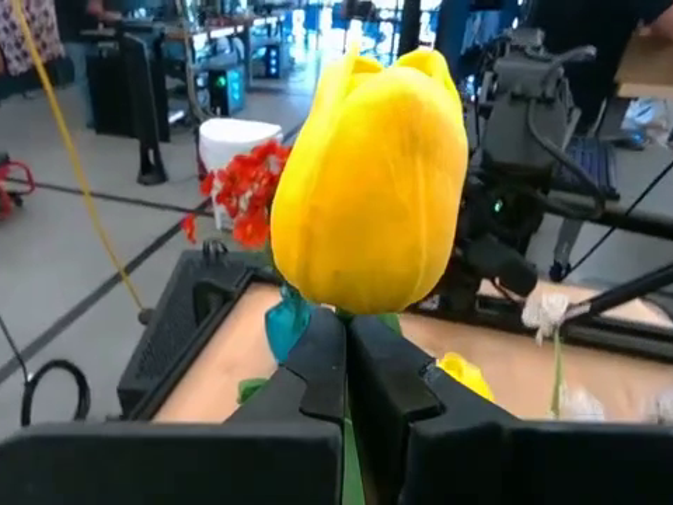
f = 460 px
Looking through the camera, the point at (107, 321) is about 201.8 cm away.
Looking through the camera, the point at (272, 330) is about 62.0 cm away.
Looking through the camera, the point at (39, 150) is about 390.5 cm away.
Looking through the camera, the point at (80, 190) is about 326.0 cm away.
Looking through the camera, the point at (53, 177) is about 343.0 cm away.
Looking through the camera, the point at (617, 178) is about 120.7 cm away.
